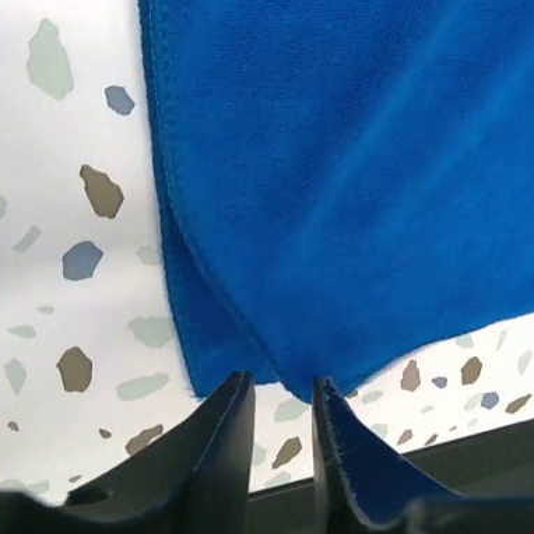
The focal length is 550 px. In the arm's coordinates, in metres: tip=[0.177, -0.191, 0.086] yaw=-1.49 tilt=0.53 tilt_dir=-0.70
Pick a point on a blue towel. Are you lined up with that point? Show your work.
Blue towel: pixel (415, 150)
Spot straight below the gripper: (213, 273)
Gap right in the image ≈ 0.085 m
Gap up in the image ≈ 0.041 m
Image right, in the arm's axes = (cos(yaw), sin(yaw)) = (cos(-1.49), sin(-1.49)) = (0.081, -0.997)
Image up, in the arm's axes = (-sin(yaw), cos(yaw)) = (0.997, 0.081)
Move = gap right × image right + gap up × image up = 0.085 × (0.081, -0.997) + 0.041 × (0.997, 0.081) = (0.048, -0.081) m
Target = tip + move = (0.177, -0.191) + (0.048, -0.081) = (0.225, -0.272) m
Length of the move = √(0.048² + (-0.081)²) = 0.094 m
Lined up (within 0.02 m)? 0.094 ≥ 0.02, so no
